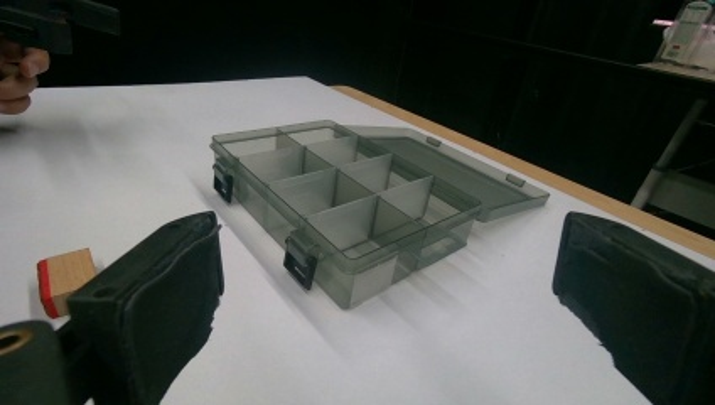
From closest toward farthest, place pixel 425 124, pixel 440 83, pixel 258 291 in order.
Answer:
1. pixel 258 291
2. pixel 425 124
3. pixel 440 83

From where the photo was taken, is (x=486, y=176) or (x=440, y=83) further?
(x=440, y=83)

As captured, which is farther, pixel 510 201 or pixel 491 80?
pixel 491 80

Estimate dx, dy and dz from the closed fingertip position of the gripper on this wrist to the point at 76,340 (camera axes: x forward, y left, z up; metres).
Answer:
(-0.058, 0.051, -0.014)

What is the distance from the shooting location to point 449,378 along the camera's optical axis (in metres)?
0.192

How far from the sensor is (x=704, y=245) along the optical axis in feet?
1.195

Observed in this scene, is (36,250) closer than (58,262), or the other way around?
(58,262)

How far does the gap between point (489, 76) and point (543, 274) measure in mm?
1373

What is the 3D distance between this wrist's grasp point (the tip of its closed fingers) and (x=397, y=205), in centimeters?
17.6

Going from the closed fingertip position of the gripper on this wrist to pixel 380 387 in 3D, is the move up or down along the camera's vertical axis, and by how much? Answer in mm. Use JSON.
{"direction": "down", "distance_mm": 86}

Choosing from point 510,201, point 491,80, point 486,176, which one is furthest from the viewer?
point 491,80

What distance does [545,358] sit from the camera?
0.692ft

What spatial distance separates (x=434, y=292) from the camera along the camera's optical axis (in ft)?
0.807

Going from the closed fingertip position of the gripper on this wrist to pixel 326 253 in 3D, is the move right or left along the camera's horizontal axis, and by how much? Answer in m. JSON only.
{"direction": "left", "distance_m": 0.026}

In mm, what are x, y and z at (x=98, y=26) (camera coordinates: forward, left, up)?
(360, 255, 174)

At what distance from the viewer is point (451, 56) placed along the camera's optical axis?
151.9cm

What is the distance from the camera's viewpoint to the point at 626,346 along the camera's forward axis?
71mm

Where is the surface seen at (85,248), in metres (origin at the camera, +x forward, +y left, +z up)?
(0.217, 0.162, -0.028)

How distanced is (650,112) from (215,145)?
1609 mm

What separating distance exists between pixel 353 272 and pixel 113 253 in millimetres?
162

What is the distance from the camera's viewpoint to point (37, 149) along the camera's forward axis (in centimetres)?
34.5

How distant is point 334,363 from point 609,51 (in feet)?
5.649

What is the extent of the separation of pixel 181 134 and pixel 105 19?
0.127 meters

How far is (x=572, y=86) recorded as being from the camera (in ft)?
4.703

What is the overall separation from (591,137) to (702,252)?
4.299 feet

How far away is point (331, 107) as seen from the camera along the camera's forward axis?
1.892 feet

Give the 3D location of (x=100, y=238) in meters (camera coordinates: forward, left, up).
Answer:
(0.249, 0.176, -0.025)
